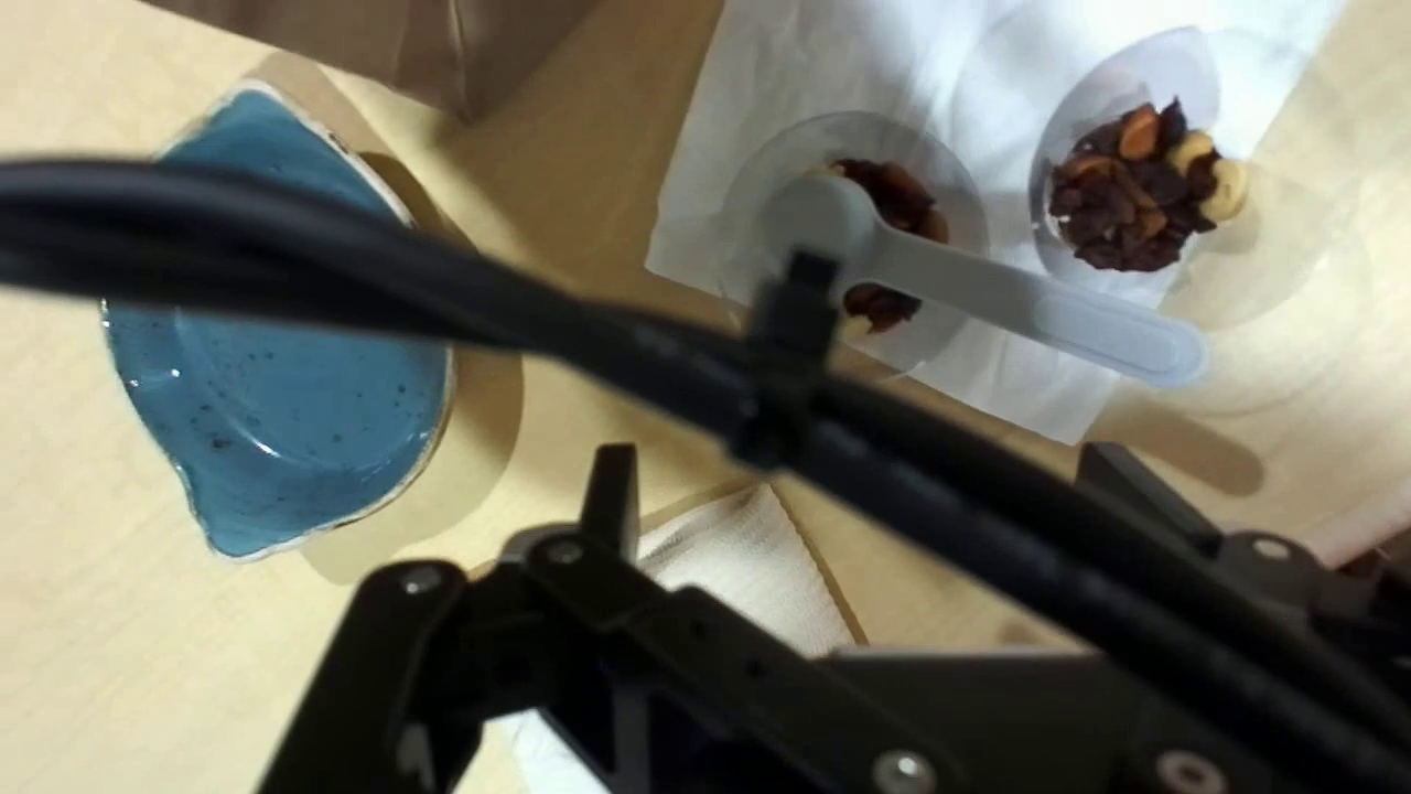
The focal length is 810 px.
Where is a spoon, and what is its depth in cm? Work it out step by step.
Location: (820, 216)
Opposite edges: (765, 206), (1187, 383)
Span in the image = sqrt((1187 - 765)^2 + (383 - 206)^2) = 458 px
Real span ≈ 14.5 cm
Distance from the camera = focal length * real span / span in the image = 810 * 14.5 / 458 = 25.6 cm
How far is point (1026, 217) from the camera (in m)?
0.309
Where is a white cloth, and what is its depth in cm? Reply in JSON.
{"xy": [732, 549], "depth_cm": 34.9}
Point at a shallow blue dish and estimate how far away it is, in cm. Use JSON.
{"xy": [291, 415], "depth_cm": 40.3}
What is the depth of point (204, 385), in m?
0.407
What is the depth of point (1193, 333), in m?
0.215
